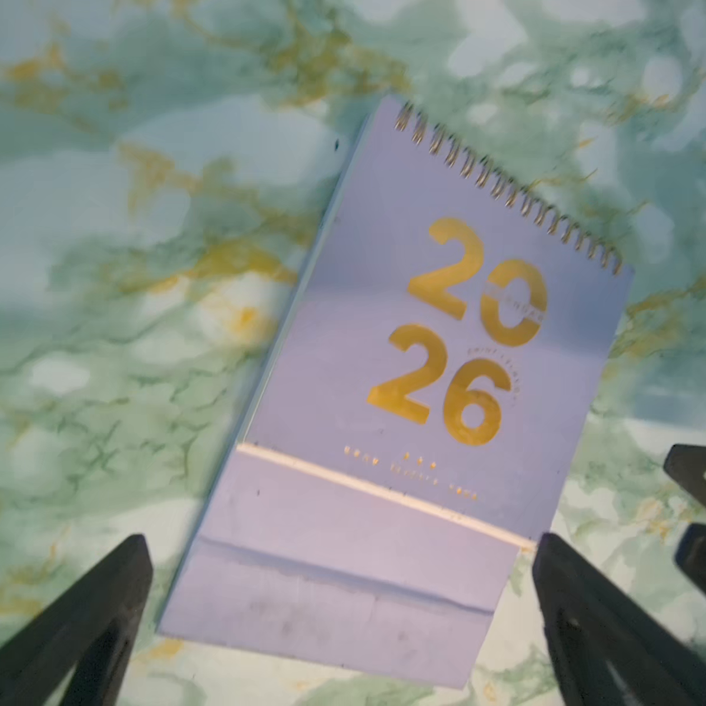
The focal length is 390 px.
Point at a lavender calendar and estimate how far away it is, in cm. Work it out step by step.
Location: (396, 464)
Edge pixels: (317, 661), (514, 183)
Size in pixels = sqrt((514 - 317)^2 + (661 - 183)^2) = 517 px
Real size: about 22.4 cm
Distance = focal length * real size / size in pixels = 390 * 22.4 / 517 = 16.9 cm
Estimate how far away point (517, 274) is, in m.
0.188
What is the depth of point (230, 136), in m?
0.149
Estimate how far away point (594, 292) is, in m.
0.204
